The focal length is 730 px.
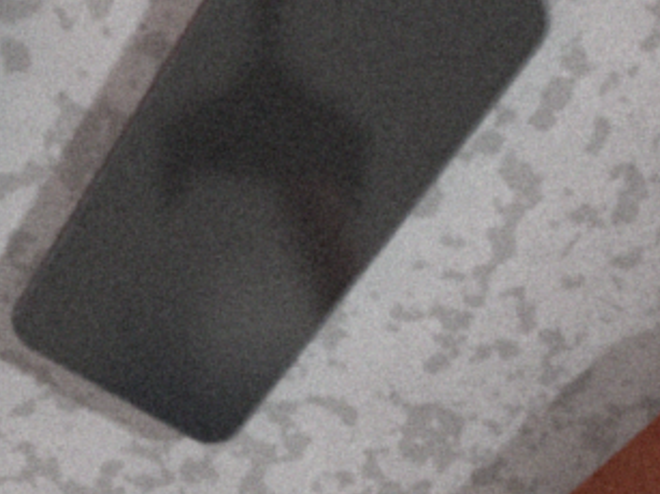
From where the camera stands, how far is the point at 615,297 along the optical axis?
20.7 centimetres

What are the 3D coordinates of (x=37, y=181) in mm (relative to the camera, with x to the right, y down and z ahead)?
(-76, -17, 182)

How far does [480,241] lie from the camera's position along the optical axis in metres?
0.198

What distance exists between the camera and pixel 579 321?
20.9 centimetres

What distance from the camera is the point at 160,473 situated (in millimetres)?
218

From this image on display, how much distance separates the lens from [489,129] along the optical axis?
18.7 centimetres

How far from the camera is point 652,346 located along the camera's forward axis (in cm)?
21.4

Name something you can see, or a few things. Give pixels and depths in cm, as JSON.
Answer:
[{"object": "phone", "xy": [280, 144], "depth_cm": 17.5}]

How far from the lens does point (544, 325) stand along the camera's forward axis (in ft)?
0.685

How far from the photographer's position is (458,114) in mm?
176
